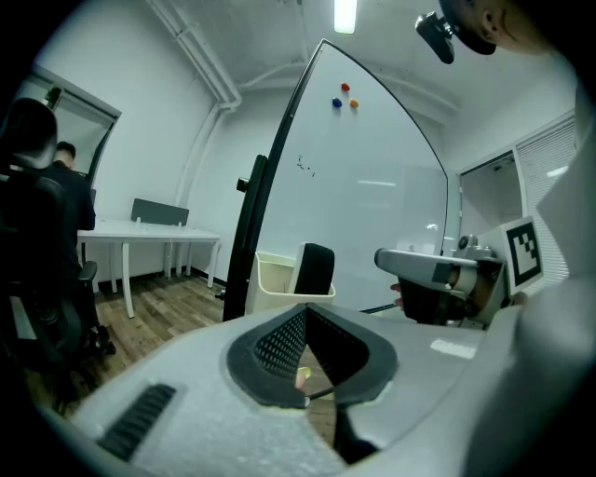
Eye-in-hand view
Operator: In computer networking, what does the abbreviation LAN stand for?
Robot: Local area network
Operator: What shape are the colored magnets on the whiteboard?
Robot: They look small and roundish.
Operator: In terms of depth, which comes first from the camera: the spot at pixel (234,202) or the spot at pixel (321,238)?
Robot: The spot at pixel (321,238)
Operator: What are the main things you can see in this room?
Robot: Whiteboard, white desk, office chair, seated person, gripper, cream bin
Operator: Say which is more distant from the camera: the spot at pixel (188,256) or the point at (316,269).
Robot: The spot at pixel (188,256)
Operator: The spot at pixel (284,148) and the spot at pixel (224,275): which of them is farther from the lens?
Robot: The spot at pixel (224,275)
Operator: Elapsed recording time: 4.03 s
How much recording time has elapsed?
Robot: 4.03 s
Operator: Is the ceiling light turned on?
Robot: Yes, it's on.
